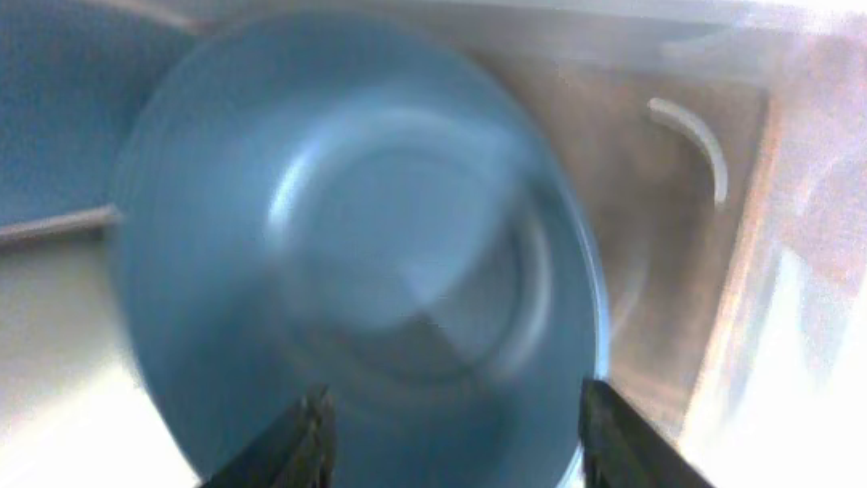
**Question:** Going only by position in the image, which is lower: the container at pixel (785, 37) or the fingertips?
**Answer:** The fingertips.

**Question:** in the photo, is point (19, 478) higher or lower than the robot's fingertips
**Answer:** Lower.

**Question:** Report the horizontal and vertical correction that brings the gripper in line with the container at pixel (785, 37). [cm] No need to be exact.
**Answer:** Right: 10 centimetres; up: 6 centimetres.

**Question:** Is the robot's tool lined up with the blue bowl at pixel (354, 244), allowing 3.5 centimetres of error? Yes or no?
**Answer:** No.

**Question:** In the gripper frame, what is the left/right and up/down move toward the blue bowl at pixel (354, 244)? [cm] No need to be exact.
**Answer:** Left: 4 centimetres; down: 3 centimetres.

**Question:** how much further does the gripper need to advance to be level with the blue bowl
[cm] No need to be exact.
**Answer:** About 12 centimetres.

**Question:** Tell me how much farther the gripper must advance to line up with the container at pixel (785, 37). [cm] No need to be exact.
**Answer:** About 9 centimetres.

